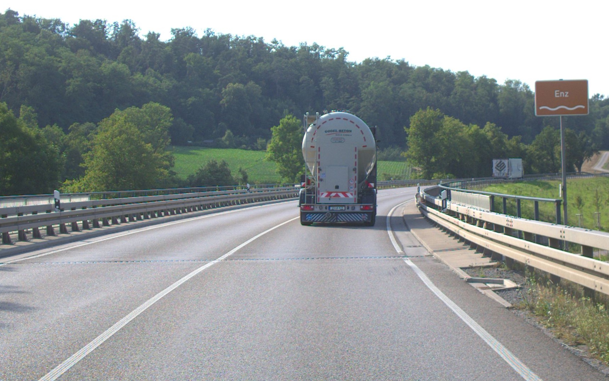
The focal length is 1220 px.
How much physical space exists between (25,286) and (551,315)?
7.15 m

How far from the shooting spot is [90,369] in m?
9.66

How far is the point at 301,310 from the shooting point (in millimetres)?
13910

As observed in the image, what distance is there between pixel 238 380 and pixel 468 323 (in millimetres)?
4216

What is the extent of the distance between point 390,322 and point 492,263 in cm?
816

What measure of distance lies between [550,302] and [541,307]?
0.34 meters

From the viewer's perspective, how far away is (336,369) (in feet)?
31.8

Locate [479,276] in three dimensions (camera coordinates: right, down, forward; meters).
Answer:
(2.67, 1.30, 18.67)

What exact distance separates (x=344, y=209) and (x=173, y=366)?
3007 cm

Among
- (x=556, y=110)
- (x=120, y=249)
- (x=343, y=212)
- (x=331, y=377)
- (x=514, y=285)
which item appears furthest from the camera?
(x=343, y=212)

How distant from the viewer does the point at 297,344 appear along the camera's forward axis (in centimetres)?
1115

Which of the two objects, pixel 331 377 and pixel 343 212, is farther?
pixel 343 212

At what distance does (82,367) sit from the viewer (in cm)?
980

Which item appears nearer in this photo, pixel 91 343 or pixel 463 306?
pixel 91 343

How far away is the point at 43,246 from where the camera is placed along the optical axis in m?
26.2

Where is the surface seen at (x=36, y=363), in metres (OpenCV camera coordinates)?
(-2.16, 1.39, 9.88)

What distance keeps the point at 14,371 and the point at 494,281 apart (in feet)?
34.5

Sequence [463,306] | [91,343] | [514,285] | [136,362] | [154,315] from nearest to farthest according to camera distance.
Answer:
[136,362]
[91,343]
[154,315]
[463,306]
[514,285]

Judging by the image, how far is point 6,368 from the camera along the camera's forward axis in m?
9.63

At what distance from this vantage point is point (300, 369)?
9.69m

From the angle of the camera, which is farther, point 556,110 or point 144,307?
point 556,110

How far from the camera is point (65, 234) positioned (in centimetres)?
3000

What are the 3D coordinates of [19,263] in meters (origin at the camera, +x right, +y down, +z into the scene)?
(-4.93, 1.25, 21.12)
